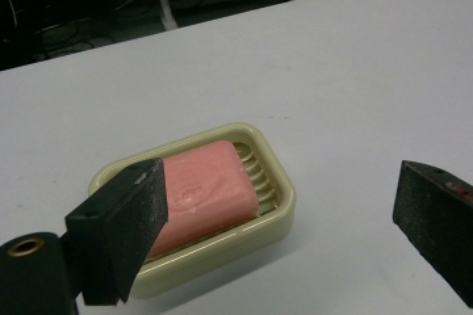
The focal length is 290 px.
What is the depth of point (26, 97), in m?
0.27
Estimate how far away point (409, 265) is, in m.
0.19
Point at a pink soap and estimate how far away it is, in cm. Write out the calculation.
Position in the image: (212, 200)
Opposite edges: (177, 156), (206, 236)
Size in pixels = sqrt((206 - 177)^2 + (236 - 156)^2) = 85 px
Actual size ≈ 5.2 cm
Distance = focal length * actual size / size in pixels = 290 * 5.2 / 85 = 17.7 cm
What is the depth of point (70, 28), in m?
1.37
